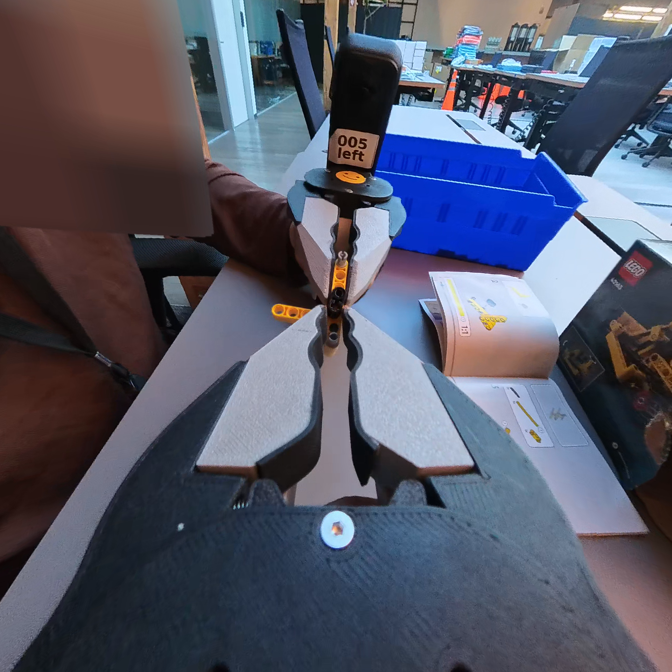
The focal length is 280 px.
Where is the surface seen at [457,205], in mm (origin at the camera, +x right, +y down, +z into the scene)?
(150, -161, 349)

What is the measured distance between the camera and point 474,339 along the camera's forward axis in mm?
252

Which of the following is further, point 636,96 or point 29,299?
point 636,96

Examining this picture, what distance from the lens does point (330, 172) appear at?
0.244m

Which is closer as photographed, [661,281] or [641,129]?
[661,281]

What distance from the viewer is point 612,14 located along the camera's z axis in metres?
4.501

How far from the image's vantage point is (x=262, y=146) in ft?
11.672

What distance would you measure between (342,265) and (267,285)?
0.205m

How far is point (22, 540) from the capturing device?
0.732 ft

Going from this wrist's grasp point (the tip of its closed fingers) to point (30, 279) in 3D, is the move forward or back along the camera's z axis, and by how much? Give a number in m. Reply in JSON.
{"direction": "forward", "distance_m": 0.058}

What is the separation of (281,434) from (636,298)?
0.273 metres

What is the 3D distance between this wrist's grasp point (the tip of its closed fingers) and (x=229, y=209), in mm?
277

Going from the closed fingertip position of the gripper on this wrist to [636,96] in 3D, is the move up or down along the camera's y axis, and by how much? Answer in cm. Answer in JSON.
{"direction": "up", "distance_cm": 80.0}

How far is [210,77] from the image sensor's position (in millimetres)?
4025

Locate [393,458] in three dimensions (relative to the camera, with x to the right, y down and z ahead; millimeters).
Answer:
(14, 29, 66)

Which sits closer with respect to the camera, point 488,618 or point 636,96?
point 488,618

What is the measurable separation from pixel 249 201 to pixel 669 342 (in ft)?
1.292

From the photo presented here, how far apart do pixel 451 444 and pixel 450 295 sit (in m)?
0.235

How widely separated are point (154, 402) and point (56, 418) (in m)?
0.087

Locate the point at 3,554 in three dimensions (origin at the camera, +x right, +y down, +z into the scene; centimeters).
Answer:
(-25.2, 16.5, 21.3)

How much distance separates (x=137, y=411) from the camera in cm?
22.2

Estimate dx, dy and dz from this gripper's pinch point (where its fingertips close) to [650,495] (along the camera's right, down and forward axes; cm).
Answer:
(22.0, 12.5, 4.4)

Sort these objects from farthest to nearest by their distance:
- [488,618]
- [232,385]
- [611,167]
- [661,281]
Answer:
[611,167] → [661,281] → [232,385] → [488,618]

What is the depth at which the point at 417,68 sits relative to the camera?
10.062ft

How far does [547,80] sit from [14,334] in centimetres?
406.2

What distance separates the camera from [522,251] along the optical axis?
0.371 metres

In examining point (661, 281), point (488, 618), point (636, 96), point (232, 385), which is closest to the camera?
point (488, 618)
